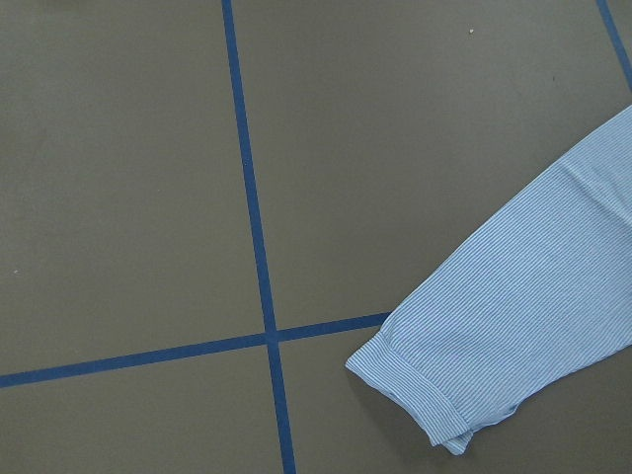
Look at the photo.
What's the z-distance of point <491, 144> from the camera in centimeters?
about 45 cm
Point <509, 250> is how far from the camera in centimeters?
about 42 cm
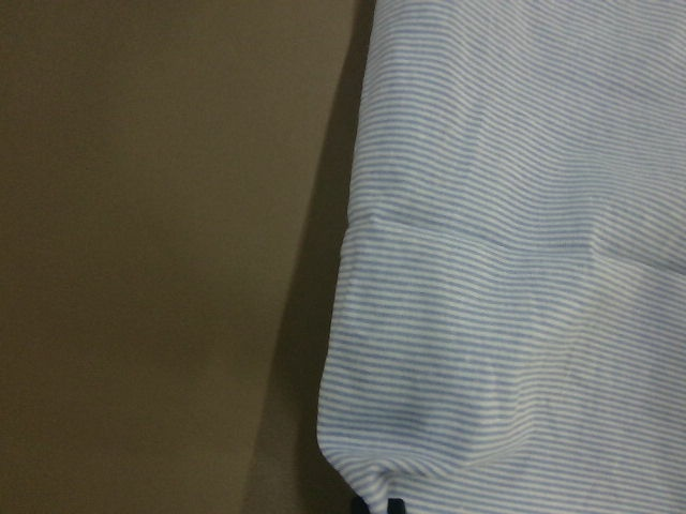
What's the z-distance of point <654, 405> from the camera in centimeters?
about 19 cm
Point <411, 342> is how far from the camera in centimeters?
about 16 cm
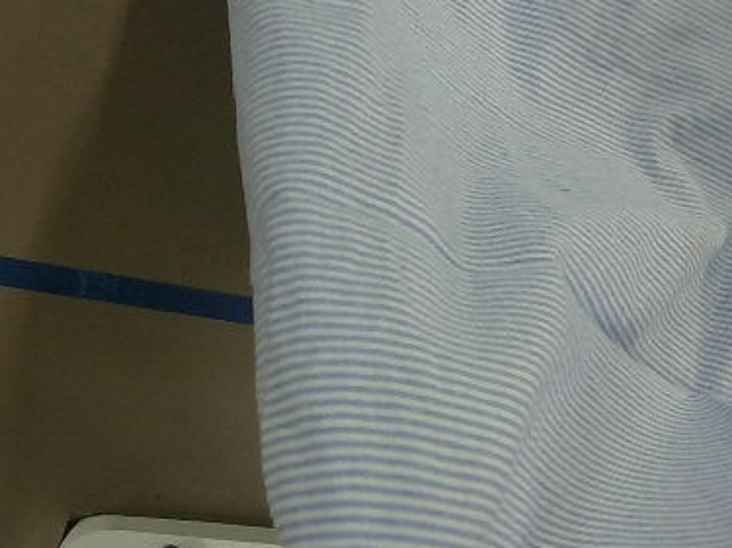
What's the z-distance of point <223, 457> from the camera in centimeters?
about 33 cm
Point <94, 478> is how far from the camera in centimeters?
about 32 cm
